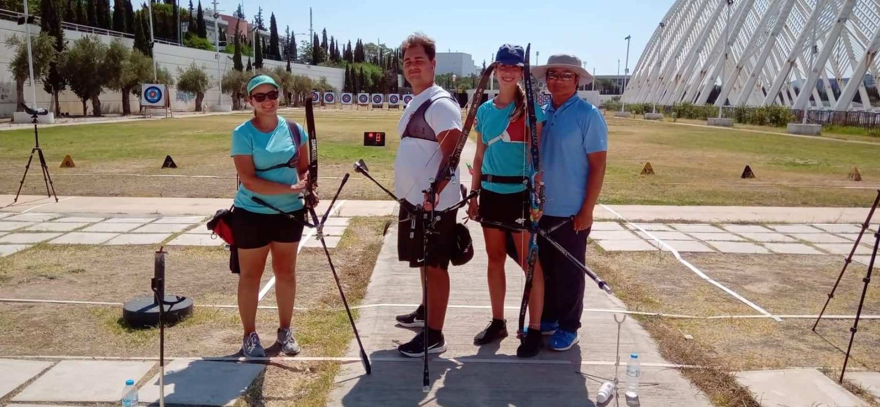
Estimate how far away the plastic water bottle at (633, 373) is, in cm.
326.0
